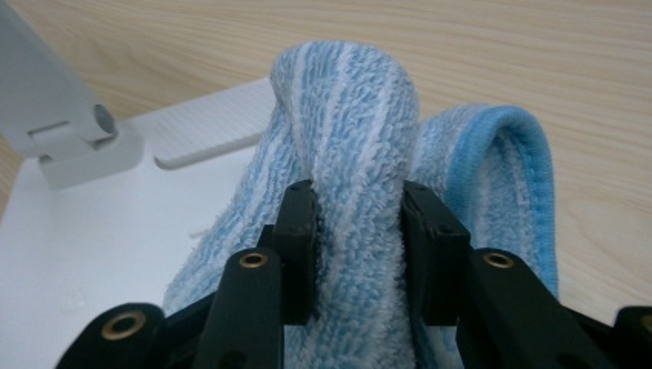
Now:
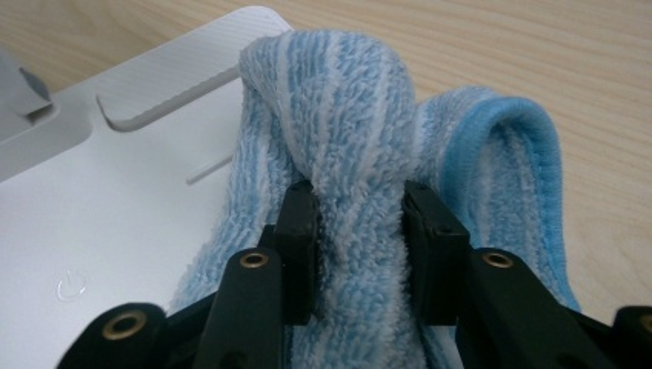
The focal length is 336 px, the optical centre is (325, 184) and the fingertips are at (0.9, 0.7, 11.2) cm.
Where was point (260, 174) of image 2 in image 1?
[263, 173]
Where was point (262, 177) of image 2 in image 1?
[266, 178]
